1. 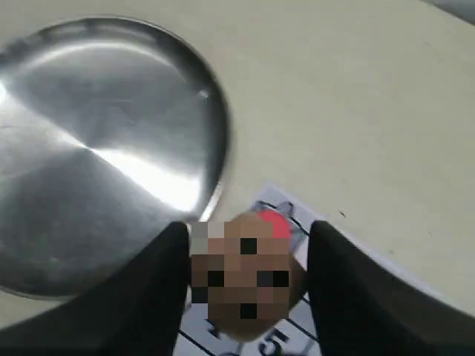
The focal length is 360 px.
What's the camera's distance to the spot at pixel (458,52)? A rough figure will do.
363mm

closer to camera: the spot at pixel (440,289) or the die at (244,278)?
the die at (244,278)

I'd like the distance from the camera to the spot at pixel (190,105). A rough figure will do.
339mm

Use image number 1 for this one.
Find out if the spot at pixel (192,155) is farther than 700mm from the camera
no

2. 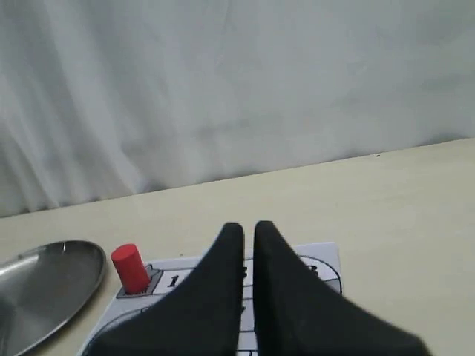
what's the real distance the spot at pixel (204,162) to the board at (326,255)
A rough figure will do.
375mm

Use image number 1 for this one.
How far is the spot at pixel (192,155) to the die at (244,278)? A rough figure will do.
241mm

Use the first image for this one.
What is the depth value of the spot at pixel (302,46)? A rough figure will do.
363mm

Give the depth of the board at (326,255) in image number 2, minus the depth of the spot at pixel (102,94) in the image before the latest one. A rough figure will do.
119mm

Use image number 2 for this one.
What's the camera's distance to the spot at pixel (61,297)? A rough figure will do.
510mm

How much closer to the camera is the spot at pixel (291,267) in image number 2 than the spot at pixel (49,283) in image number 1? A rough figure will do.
208mm

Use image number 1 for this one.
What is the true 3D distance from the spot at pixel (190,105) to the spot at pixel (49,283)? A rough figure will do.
189mm

